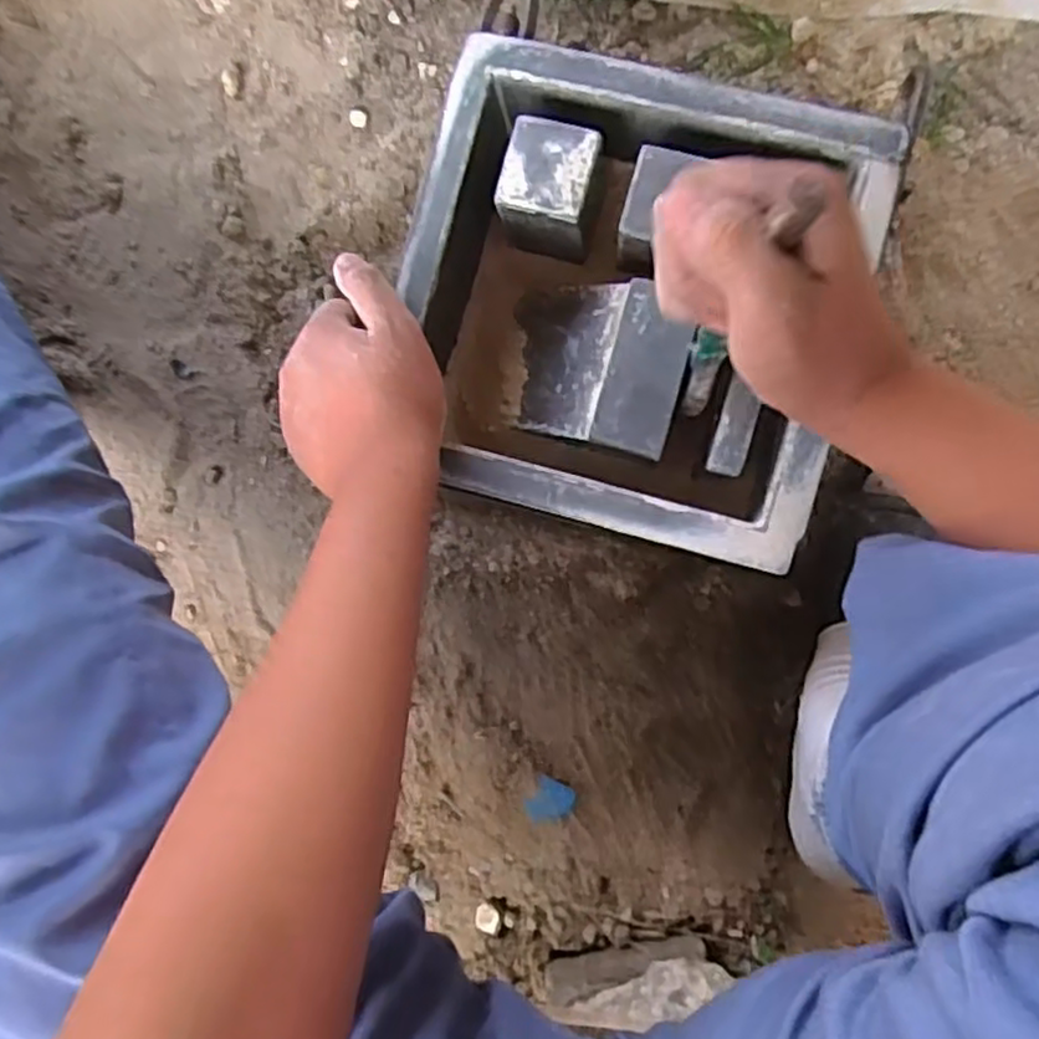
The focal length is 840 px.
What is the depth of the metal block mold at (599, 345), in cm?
48.5
